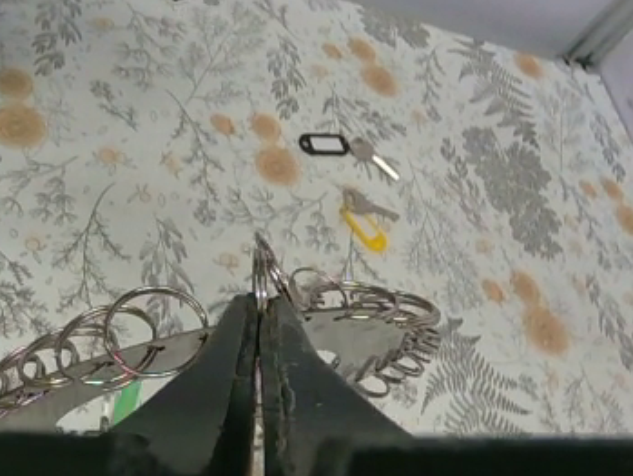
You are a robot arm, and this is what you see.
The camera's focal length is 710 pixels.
[request] Estimate the distance that separates the point at x=546, y=398 and the point at x=369, y=251. Measure in cm.
[reply] 18.0 cm
[request] Is the point at x=546, y=398 in excess of 100 cm from the lens?
[reply] No
[request] What's the camera's distance to the point at x=428, y=84 (cm)?
[reply] 73.1 cm
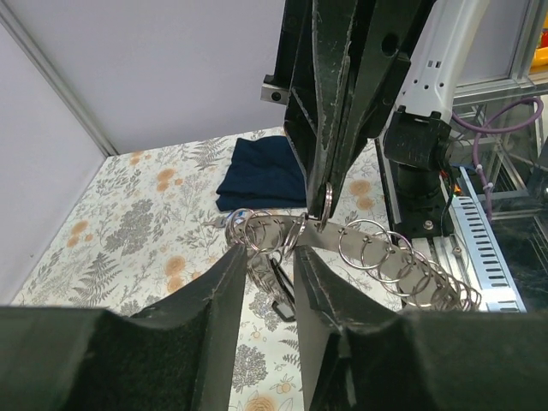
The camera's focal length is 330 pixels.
[request] Estimate the distance that separates the point at x=431, y=43 and the point at x=124, y=86. Measure in cm.
[reply] 69.3 cm
[request] Is the point at x=124, y=86 in excess of 57 cm from the lens?
[reply] Yes
[request] What's the camera's distance to the point at x=40, y=128 (cm)?
[reply] 75.9 cm
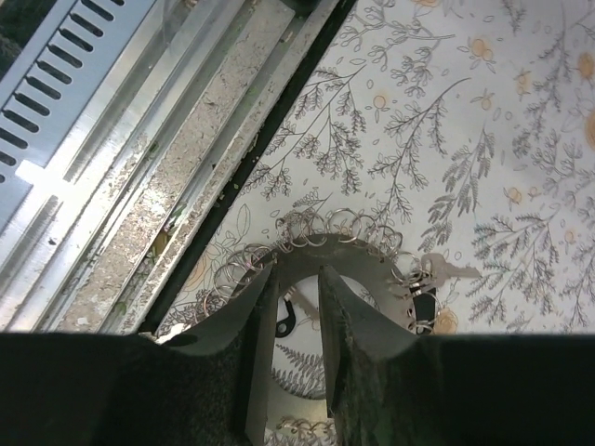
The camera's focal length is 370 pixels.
[request] Estimate the distance that separates the point at x=235, y=243 and the point at x=392, y=111. Measure in cm.
[reply] 14.2 cm
[request] Is the point at x=18, y=345 in excess of 1.8 cm from the lens?
[reply] Yes
[request] What's the camera's distance to the point at x=165, y=75 (cm)?
[reply] 21.5 cm
